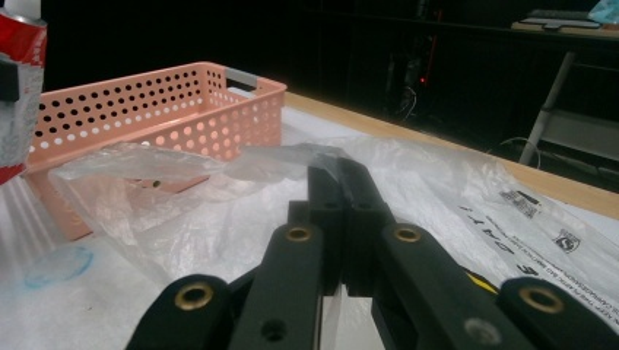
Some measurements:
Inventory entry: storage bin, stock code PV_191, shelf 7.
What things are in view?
Pink basket, clear plastic bag, red and silver can, black gripper, white-covered table
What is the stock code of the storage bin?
The stock code of the storage bin is PV_191.
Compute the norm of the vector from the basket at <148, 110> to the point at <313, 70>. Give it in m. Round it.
Around 1.14 m.
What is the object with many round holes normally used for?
It is normally used for storing and carrying small items.
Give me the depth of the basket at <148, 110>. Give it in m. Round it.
Around 0.49 m.
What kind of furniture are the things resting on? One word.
Table
